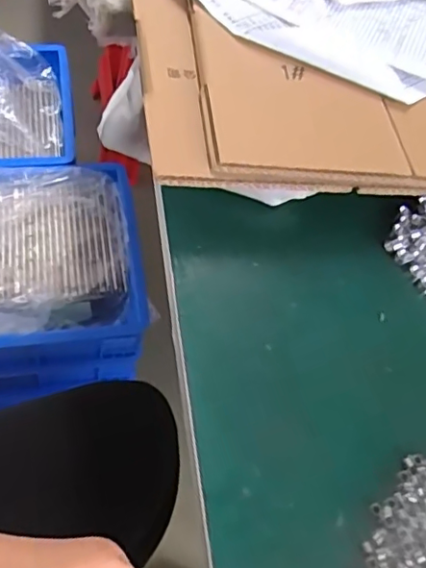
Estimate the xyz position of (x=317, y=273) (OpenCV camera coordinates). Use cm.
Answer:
(8.5, -1.0, 47.0)

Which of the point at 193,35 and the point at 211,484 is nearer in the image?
the point at 211,484

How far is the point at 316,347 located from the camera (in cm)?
43.5

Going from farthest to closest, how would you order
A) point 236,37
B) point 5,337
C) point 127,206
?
point 127,206
point 5,337
point 236,37

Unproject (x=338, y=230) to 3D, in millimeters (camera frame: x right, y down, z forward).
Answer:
(107, -48, 491)

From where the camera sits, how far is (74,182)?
0.855 meters

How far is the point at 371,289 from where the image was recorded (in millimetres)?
471

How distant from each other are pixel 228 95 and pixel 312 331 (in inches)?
8.17

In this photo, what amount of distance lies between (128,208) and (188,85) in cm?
42.9

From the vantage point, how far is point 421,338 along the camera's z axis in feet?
1.495

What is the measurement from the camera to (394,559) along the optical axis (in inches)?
14.39

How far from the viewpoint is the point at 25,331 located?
0.751 m

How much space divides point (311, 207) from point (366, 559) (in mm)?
263

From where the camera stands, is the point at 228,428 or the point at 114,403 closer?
the point at 228,428

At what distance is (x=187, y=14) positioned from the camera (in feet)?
1.627

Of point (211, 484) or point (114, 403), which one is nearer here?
point (211, 484)

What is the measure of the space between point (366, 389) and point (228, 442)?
11.2 cm

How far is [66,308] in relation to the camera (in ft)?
2.593

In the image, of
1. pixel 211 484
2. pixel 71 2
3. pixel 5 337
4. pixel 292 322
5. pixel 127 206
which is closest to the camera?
pixel 211 484

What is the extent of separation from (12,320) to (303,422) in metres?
0.487

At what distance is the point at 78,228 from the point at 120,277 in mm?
97

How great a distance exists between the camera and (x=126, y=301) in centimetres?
81.8

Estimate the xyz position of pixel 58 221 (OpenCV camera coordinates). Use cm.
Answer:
(-23.6, -9.5, 82.4)
